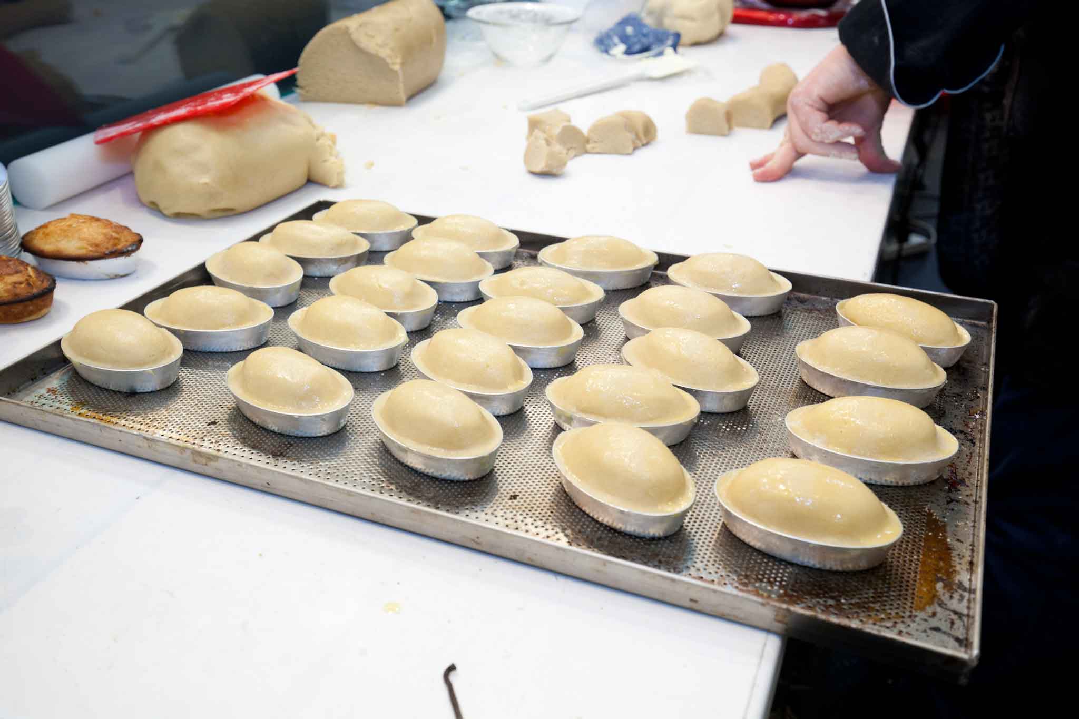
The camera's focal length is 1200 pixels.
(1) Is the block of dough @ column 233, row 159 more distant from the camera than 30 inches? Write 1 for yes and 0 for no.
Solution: 1
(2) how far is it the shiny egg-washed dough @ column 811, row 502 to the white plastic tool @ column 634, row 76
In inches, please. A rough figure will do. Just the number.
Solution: 40
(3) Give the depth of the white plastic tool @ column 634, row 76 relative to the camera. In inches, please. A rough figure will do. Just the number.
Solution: 64
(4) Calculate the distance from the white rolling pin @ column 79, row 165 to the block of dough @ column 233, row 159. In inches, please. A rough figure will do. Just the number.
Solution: 6
